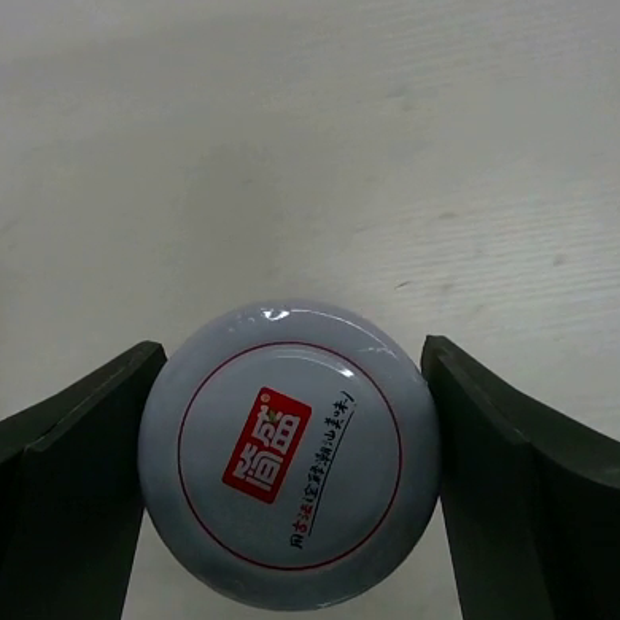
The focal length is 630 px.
- the white-lidded jar at column 288, row 455 measured width: 5.5cm
- the white-lidded jar at column 288, row 455 depth: 11.1cm
